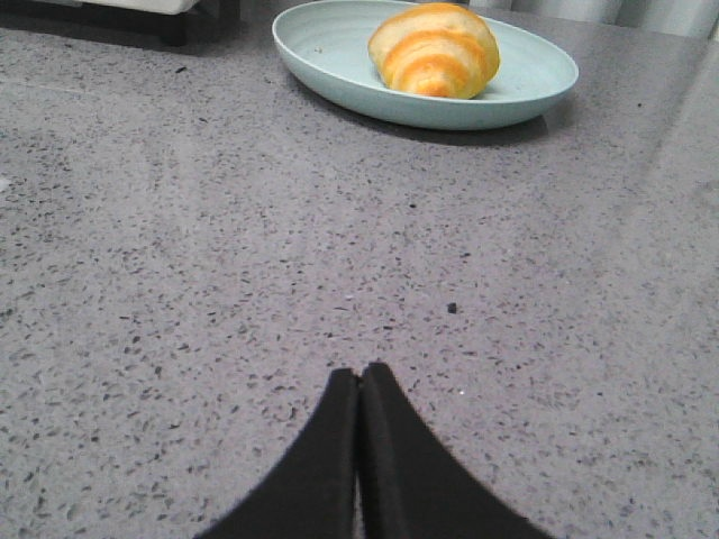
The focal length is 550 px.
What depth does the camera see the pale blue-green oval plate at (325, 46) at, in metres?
0.405
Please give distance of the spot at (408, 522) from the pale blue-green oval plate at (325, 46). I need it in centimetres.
39.0
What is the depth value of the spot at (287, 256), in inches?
8.4
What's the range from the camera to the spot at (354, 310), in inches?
7.6
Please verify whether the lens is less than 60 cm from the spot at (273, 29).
yes
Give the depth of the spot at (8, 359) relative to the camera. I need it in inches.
6.3
